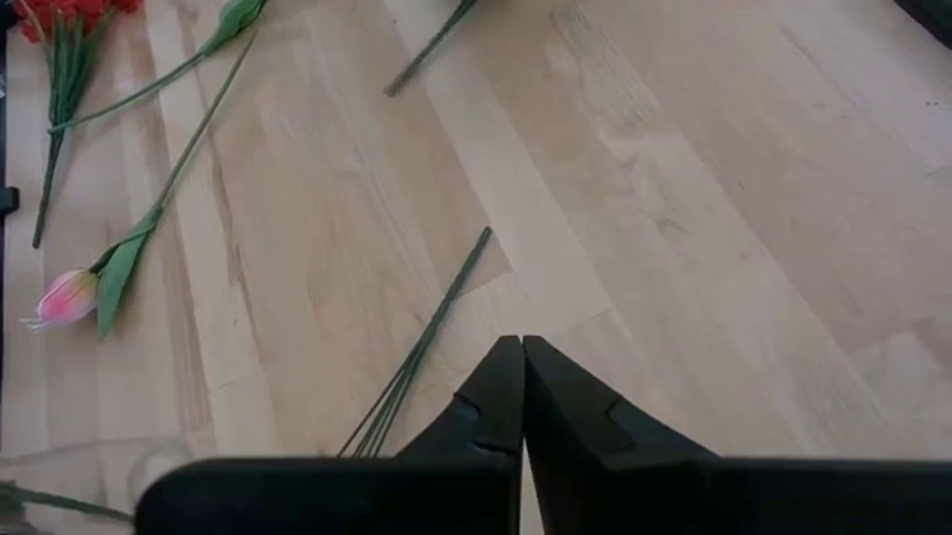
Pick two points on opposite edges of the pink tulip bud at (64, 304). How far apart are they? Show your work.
Actual size: about 2.9 cm
Endpoints: (50, 290), (79, 319)
Size in the image = sqrt((79 - 50)^2 + (319 - 290)^2) = 41 px
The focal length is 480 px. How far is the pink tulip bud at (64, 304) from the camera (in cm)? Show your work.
Depth = focal length * actual size / size in the image = 480 * 2.9 / 41 = 34.0 cm
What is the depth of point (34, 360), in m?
0.392
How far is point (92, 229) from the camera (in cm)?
42.5
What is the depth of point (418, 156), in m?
0.364
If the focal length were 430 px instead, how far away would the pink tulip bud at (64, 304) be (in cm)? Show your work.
Depth = focal length * actual size / size in the image = 430 * 2.9 / 41 = 30.4 cm
